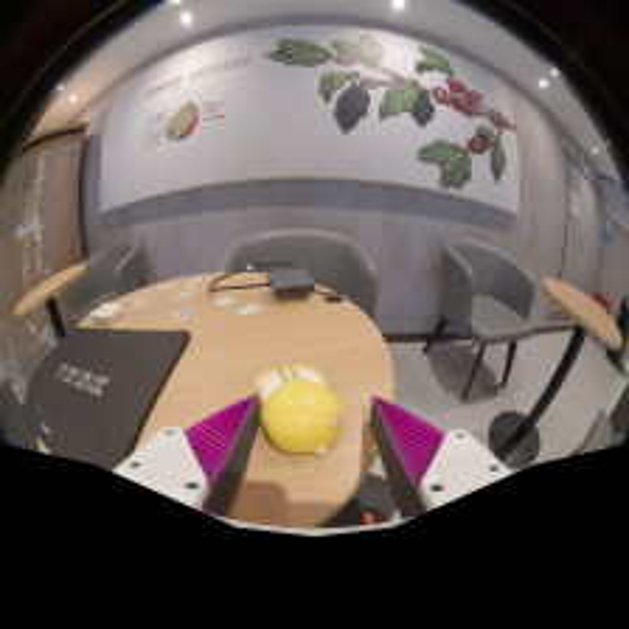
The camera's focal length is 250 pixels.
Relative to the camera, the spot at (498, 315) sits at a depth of 44.6 inches.
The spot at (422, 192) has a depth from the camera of 46.9 inches.
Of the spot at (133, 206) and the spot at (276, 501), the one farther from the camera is the spot at (133, 206).
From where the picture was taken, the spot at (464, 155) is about 39.8 inches away.
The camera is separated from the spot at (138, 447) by 5.6 inches.
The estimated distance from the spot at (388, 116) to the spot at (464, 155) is 20.1 inches.
